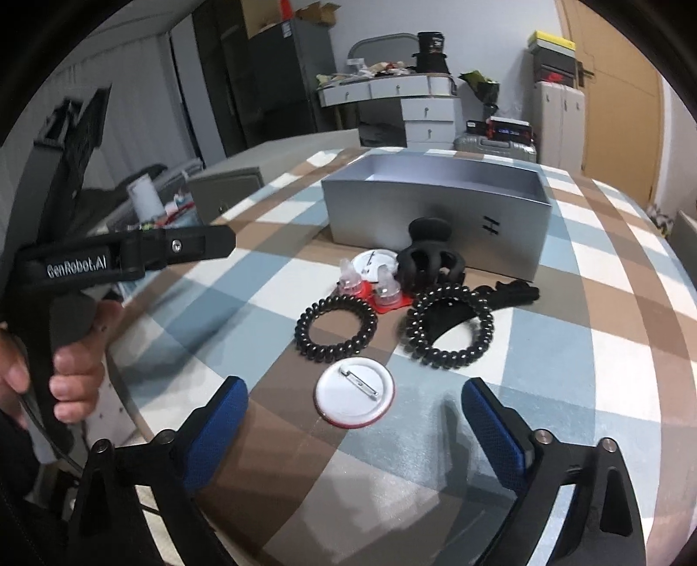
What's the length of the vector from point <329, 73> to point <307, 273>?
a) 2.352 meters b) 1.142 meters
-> a
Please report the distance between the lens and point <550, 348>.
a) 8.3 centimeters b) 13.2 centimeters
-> b
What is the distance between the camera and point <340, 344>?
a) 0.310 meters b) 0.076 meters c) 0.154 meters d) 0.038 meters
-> c
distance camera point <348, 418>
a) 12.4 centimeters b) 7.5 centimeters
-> a
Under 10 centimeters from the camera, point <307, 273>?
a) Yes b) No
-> b
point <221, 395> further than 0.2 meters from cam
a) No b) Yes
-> a
